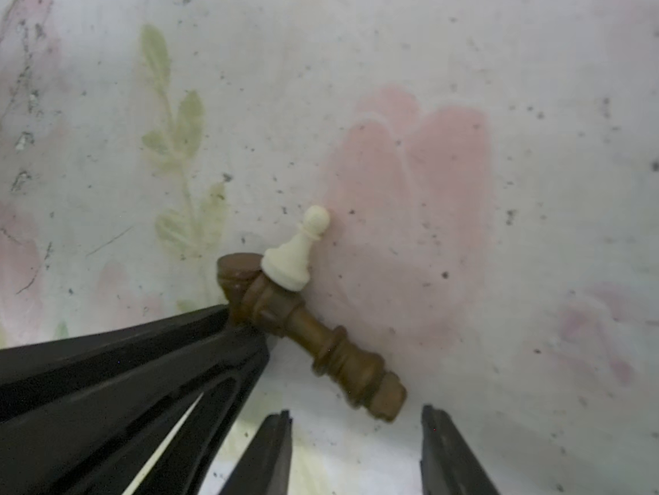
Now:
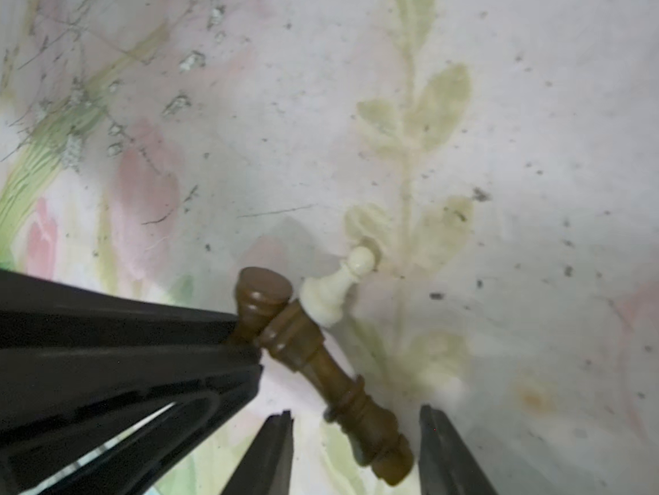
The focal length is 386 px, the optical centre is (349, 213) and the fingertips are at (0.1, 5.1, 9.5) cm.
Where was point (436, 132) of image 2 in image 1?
[192, 142]
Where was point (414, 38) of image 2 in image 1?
[162, 80]
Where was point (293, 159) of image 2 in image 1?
[112, 195]
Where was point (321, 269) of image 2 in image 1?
[151, 273]
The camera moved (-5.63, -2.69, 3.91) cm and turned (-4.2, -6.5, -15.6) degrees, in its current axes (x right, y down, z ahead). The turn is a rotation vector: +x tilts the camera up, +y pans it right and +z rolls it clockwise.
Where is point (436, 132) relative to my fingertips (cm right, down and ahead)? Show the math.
Match in image 1: (192, 142)
Lens distortion: small
Without the rotation = (192, 142) rotated by (4.2, 6.5, 15.6) degrees = (266, 82)
Shift in x = 266 - 436 = -170 px
Pixels from centre = 266 - 349 = -83 px
Depth = (focal length · move right - pixels from centre · move ahead) / shift = (386 · (-5.63) - (-83) · 3.91) / (-170) = (-2173.18 - (-324.53)) / (-170) = -1848.65 / (-170) = 10.9 cm
Right of the camera ≈ 2.4 cm
Down from the camera ≈ -2.1 cm
Offset = (right, down, depth) - fingertips = (2.4, -2.1, 10.9) - (0.1, 5.1, 9.5) = (2.3, -7.2, 1.4) cm
Is that point where the fingertips would close? no
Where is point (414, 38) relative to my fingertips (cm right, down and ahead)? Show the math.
Match in image 1: (162, 80)
Lens distortion: small
Without the rotation = (162, 80) rotated by (4.2, 6.5, 15.6) degrees = (253, 14)
Shift in x = 253 - 414 = -161 px
Pixels from centre = 253 - 349 = -96 px
Depth = (focal length · move right - pixels from centre · move ahead) / shift = (386 · (-5.63) - (-96) · 3.91) / (-161) = (-2173.18 - (-375.36)) / (-161) = -1797.82 / (-161) = 11.2 cm
Right of the camera ≈ 1.9 cm
Down from the camera ≈ -4.7 cm
Offset = (right, down, depth) - fingertips = (1.9, -4.7, 11.2) - (0.1, 5.1, 9.5) = (1.8, -9.8, 1.7) cm
Is that point where the fingertips would close? no
